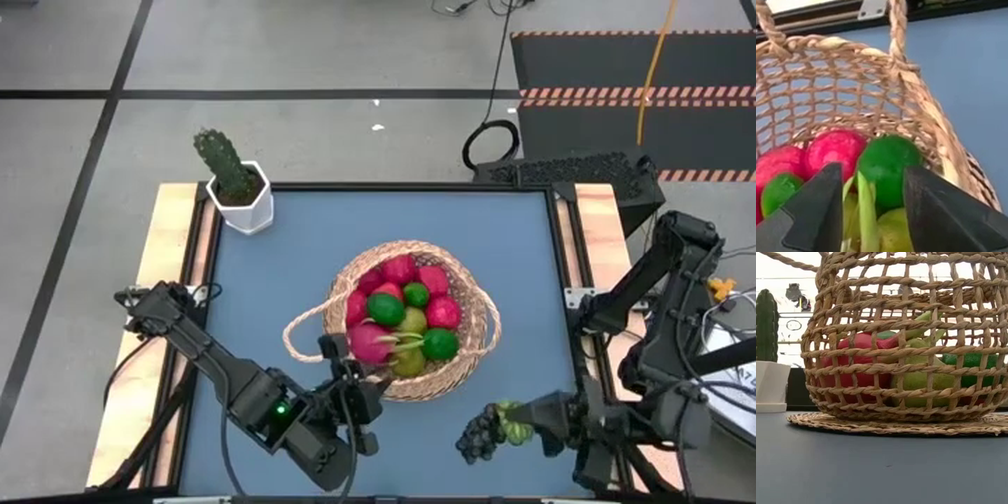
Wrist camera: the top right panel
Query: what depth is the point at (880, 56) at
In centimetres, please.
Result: About 27.5 cm from the camera.
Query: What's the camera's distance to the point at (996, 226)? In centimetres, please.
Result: Approximately 7.0 cm.
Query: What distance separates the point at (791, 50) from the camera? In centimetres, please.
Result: That's 30.7 cm.
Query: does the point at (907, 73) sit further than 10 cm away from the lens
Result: Yep.
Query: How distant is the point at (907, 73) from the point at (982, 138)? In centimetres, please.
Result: I get 21.1 cm.
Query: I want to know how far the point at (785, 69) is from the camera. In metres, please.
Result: 0.361 m, roughly.
